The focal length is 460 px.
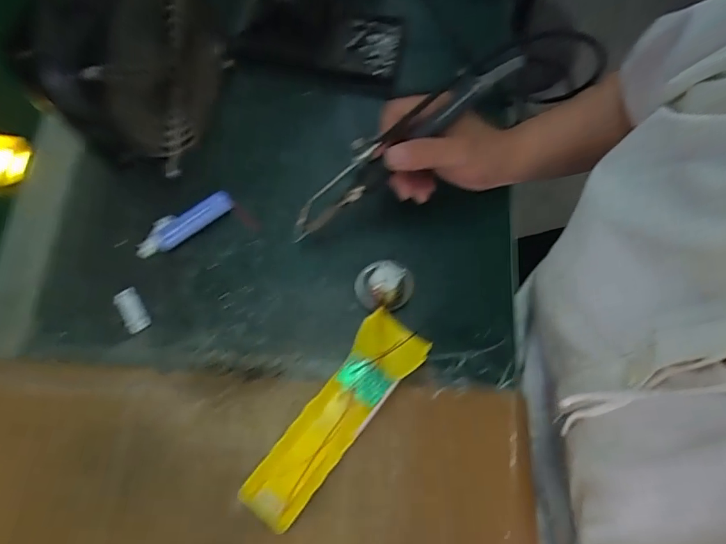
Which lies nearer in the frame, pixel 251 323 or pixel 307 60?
pixel 251 323

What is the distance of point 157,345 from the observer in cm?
36.4

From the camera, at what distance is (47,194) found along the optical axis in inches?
16.07

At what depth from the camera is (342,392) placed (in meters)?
0.333

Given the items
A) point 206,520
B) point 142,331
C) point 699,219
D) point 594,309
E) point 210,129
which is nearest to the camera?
point 699,219

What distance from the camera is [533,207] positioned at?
0.471 m

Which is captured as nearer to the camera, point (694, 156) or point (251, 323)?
point (694, 156)

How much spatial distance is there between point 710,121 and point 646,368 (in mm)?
125

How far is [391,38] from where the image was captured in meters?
0.435

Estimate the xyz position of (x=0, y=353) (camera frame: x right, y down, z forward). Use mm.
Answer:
(-274, 62, 355)

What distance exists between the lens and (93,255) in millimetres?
381

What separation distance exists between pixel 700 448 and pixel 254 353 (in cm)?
28.9

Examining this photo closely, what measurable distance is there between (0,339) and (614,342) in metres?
0.432

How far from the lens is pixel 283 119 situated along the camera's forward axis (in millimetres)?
434

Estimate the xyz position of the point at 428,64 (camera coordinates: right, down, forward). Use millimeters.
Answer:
(61, -193, 424)

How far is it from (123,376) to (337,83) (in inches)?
12.25

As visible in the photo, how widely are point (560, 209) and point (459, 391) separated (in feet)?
0.801

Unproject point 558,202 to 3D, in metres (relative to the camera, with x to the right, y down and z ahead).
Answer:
(0.204, -0.072, 0.470)

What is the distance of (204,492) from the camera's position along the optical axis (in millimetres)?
333

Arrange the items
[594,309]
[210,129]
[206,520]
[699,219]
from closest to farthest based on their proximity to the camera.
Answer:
[699,219] < [594,309] < [206,520] < [210,129]

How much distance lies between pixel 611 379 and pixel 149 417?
316mm

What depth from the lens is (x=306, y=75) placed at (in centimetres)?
42.8
